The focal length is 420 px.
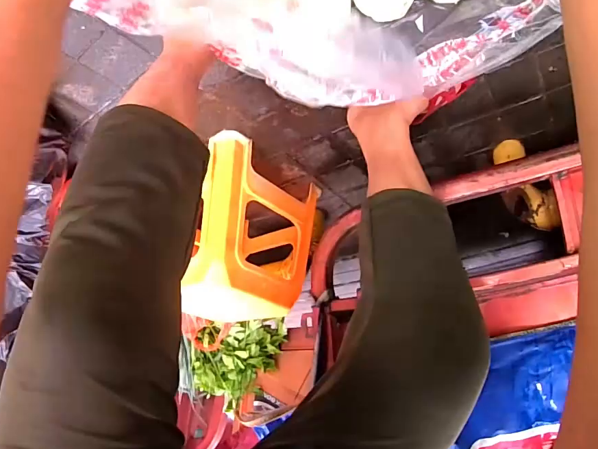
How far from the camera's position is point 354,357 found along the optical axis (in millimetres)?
393

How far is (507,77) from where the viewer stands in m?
0.635

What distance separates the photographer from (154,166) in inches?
13.60

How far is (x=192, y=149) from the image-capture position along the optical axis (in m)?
0.390

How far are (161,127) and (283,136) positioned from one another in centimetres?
42.7

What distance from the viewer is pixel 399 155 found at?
560 mm

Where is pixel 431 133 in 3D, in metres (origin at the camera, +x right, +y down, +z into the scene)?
(0.259, -0.168, 0.764)

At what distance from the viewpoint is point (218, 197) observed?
73.9cm

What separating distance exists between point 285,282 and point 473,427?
439 mm

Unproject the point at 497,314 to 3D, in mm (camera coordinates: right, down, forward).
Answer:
(322, 132, 600)

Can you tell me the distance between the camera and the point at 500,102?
0.674m

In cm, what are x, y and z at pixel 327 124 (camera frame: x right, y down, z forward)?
(5.8, -18.2, 76.2)

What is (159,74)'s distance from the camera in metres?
0.407

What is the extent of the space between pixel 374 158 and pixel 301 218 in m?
0.327

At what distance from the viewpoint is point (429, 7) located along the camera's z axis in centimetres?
47.9

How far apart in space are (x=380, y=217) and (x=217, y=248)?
0.335m
